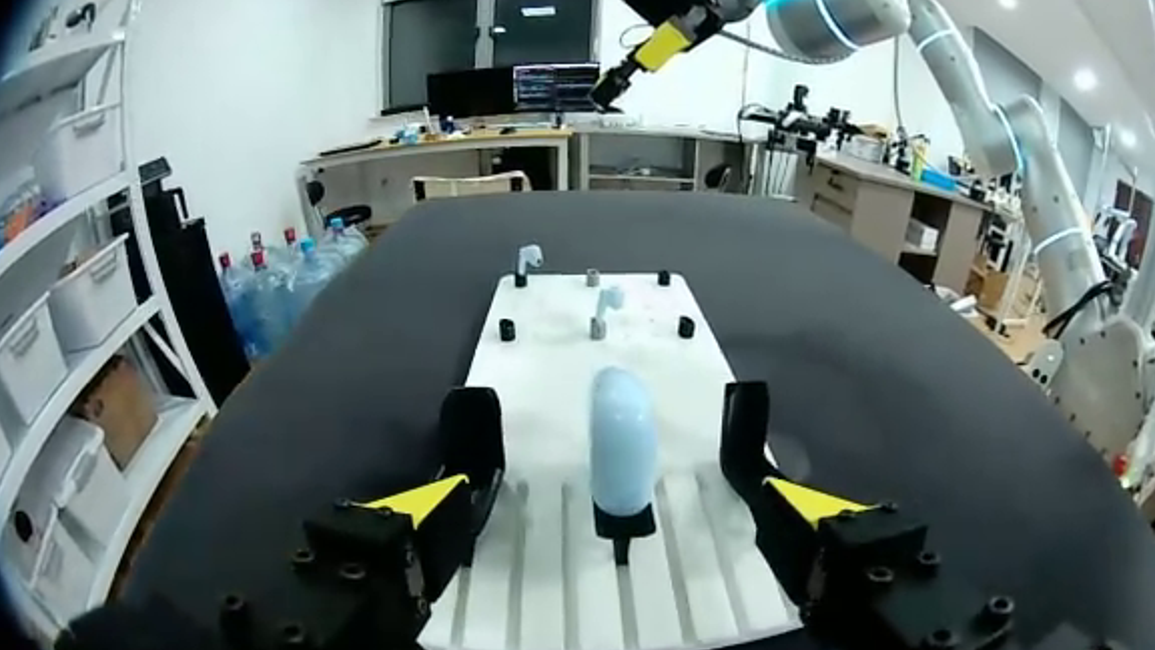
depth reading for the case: 134 mm
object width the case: 22 mm
